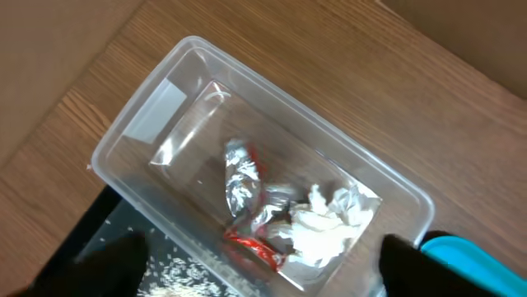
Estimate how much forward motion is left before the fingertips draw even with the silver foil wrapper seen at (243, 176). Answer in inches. approximately 8.5 in
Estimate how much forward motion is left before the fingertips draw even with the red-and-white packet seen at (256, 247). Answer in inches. approximately 7.1 in
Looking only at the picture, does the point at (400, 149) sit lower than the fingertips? no
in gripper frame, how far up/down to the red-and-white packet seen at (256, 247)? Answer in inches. down: 7.5 in
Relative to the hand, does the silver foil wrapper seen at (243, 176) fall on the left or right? left
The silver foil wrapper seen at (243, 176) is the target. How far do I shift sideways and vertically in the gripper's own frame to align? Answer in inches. left: 1.0 in / down: 4.2 in
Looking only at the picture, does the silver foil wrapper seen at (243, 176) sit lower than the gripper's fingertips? no
